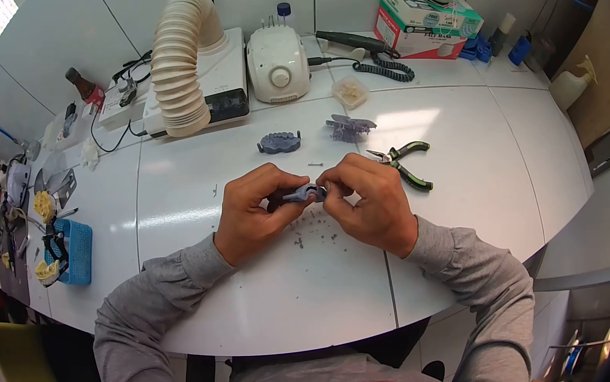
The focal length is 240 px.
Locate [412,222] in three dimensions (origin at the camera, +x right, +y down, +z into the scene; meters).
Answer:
(0.127, 0.038, 0.261)

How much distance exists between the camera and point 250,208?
26.1 cm

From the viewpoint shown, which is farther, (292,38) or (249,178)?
(292,38)

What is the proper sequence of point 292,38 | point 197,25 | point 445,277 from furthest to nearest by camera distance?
point 292,38, point 445,277, point 197,25

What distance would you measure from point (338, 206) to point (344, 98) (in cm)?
20.9

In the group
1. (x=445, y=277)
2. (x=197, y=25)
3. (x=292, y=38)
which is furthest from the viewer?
(x=292, y=38)

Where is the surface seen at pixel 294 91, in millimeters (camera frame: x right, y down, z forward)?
(-17, -168, 381)

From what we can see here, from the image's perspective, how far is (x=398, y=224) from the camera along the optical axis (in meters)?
0.24

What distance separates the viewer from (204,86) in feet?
1.12

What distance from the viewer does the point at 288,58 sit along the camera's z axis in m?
0.35

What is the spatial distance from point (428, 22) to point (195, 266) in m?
0.56

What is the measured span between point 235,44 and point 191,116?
0.22 meters

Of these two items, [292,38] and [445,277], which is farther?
[292,38]

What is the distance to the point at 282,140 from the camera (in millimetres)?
357

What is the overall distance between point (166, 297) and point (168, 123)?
0.22 meters

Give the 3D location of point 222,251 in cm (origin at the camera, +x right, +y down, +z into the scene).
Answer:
(-10.0, 7.5, 27.3)

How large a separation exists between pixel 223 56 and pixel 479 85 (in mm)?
574

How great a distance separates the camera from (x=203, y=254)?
10.85 inches

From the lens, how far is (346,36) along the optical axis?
15.64 inches

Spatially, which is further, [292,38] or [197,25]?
[292,38]

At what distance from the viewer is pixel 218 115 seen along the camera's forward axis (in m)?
0.35

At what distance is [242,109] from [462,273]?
0.41 meters

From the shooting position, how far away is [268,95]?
0.37 meters
